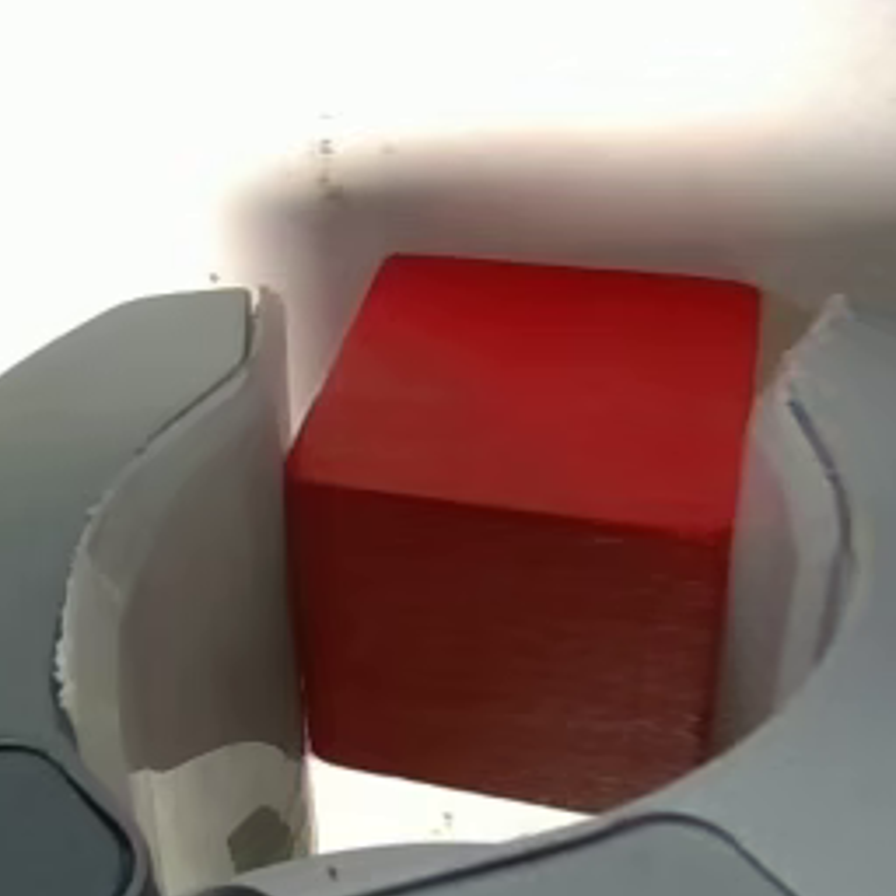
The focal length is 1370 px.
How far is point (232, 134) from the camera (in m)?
0.150
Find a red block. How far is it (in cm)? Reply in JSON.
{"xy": [523, 432], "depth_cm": 11.9}
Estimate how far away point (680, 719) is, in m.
0.116
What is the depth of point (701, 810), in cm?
6.3
